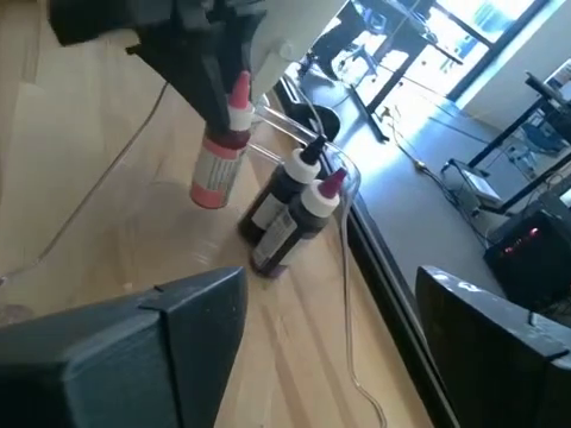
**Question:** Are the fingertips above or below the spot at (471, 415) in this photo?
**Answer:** Above

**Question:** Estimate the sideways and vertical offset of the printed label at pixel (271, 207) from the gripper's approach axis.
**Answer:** 3.6cm to the left, 5.3cm down

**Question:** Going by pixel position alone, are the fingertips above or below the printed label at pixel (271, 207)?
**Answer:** Below

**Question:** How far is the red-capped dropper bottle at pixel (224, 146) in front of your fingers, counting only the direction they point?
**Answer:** About 19.3cm

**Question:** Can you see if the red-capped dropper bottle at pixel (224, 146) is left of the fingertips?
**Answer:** Yep

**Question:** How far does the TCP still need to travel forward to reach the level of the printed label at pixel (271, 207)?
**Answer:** About 21.3cm

